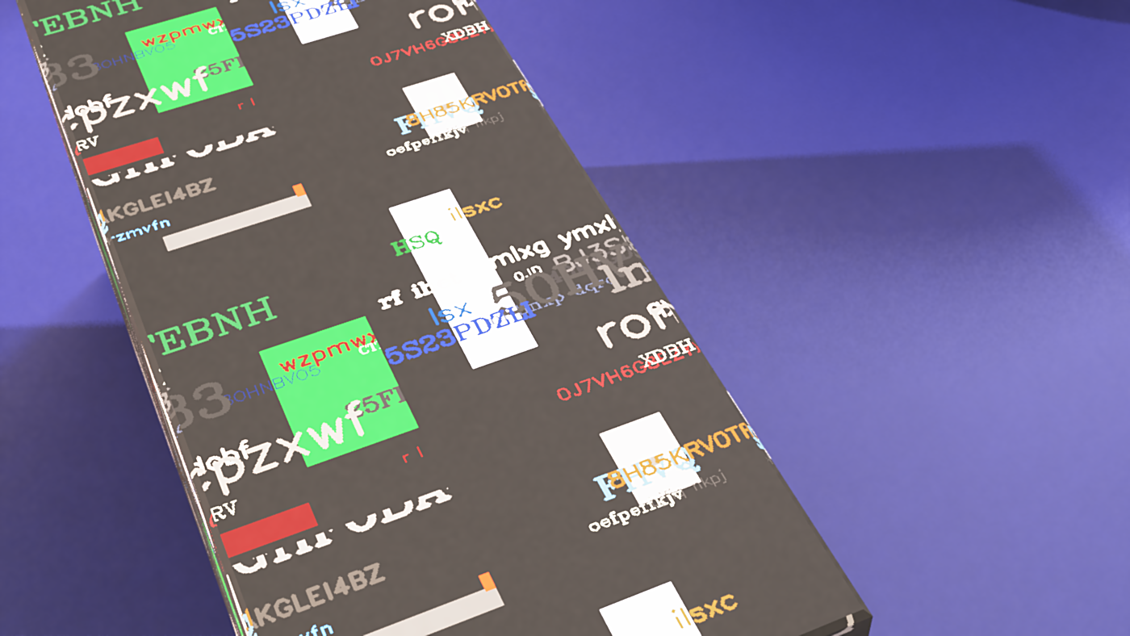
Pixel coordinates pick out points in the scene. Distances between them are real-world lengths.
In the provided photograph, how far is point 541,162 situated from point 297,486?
0.059m

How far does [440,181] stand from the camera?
8.82 inches

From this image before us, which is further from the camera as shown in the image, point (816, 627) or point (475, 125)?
point (475, 125)

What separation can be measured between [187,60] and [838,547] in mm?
134

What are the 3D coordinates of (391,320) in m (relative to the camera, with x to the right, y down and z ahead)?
(-0.021, 0.000, 0.208)

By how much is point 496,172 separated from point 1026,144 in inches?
6.54

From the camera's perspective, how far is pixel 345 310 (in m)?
0.210

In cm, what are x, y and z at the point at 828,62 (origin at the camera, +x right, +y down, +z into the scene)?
(5.7, -5.6, 37.1)

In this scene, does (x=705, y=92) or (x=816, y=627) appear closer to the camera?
(x=816, y=627)

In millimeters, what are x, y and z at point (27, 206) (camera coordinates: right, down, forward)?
(-110, -23, 348)

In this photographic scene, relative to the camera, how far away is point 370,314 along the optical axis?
209mm

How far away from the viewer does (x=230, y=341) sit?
8.14 inches

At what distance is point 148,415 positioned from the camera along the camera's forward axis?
0.312 meters

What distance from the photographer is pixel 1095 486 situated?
0.297m

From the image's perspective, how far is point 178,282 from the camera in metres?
0.213

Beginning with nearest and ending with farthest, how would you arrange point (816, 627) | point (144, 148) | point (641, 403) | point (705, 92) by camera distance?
point (816, 627)
point (641, 403)
point (144, 148)
point (705, 92)

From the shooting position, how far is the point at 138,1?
25.0 cm

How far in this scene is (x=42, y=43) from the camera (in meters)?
0.244

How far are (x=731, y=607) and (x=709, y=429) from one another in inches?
0.93

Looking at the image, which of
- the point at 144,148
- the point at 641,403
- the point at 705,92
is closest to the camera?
the point at 641,403

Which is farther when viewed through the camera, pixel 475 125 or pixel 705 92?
pixel 705 92

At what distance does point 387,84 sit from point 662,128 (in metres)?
0.130

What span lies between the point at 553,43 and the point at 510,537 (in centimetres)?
20.8
